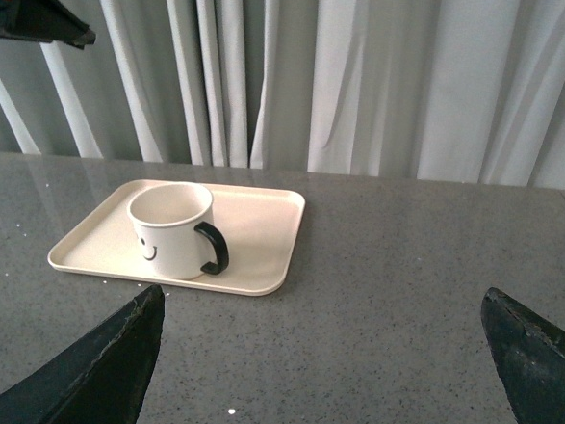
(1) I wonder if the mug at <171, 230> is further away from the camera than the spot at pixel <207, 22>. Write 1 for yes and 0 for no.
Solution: 0
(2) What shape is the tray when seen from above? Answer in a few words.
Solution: A rectangle with rounded corners.
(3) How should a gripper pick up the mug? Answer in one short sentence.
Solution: Grip it by its handle or rim and keep it upright.
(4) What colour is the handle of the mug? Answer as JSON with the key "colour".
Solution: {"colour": "black"}
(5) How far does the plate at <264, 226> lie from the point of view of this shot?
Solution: 55 centimeters
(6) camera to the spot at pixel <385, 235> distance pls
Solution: 53 centimeters
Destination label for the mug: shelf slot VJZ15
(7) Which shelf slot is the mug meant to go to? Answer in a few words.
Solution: Shelf slot VJZ15
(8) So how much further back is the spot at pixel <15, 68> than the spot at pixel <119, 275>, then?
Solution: 25 centimeters
